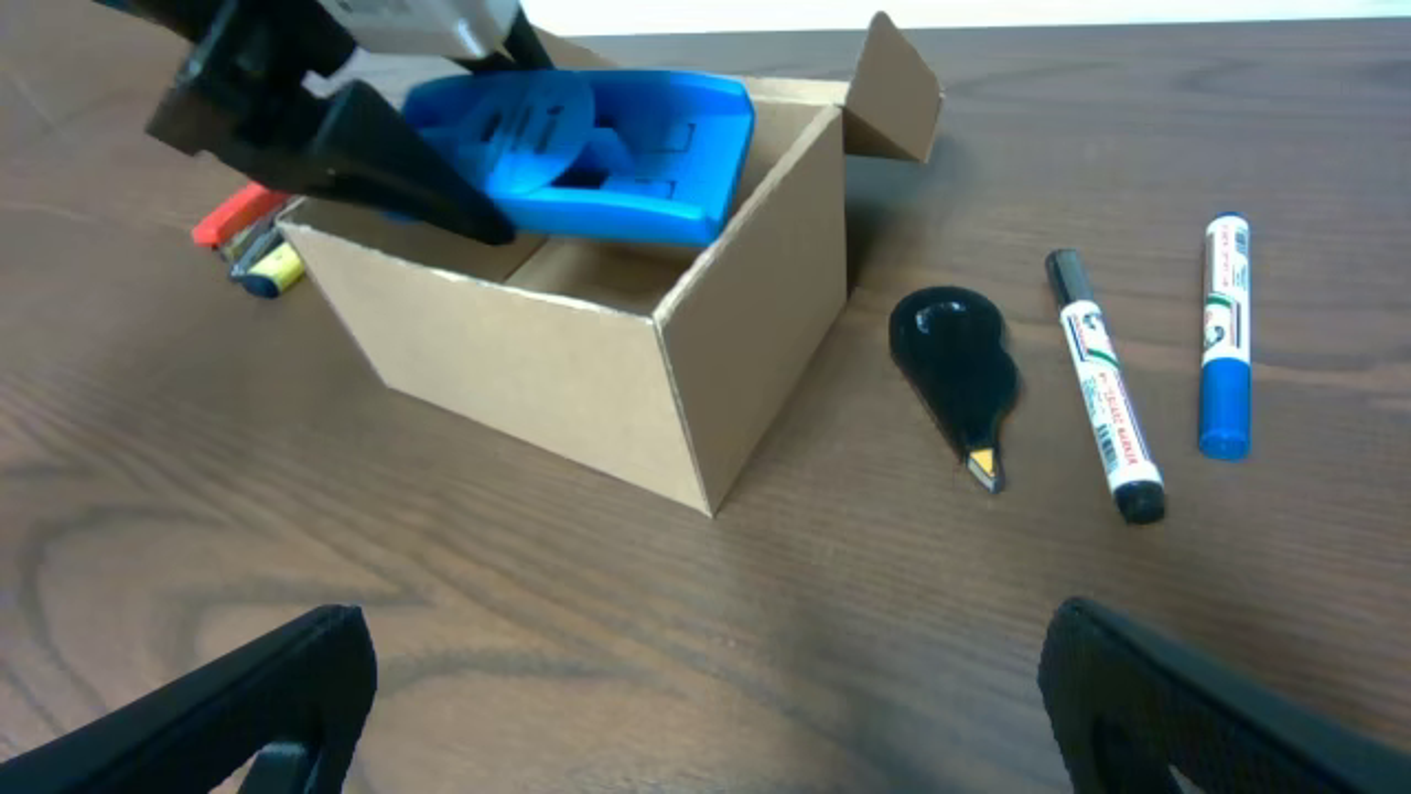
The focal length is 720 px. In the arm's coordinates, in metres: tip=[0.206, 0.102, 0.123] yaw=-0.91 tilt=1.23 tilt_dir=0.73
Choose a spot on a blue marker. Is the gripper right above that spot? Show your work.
Blue marker: at (1226, 376)
Where the gripper would land: below the image
Offset right in the image ≈ 0.173 m
Offset up in the image ≈ 0.147 m
Image right, in the arm's axes = (cos(yaw), sin(yaw)) = (cos(-0.91), sin(-0.91)) = (0.614, -0.790)
Image up, in the arm's axes = (-sin(yaw), cos(yaw)) = (0.790, 0.614)
Move = offset right × image right + offset up × image up = 0.173 × (0.614, -0.790) + 0.147 × (0.790, 0.614) = (0.222, -0.046) m
Goal = tip + move = (0.206, 0.102) + (0.222, -0.046) = (0.428, 0.056) m
Length of the move = √(0.222² + (-0.046)²) = 0.227 m
Lined up (within 0.02 m)? 0.227 ≥ 0.02, so no
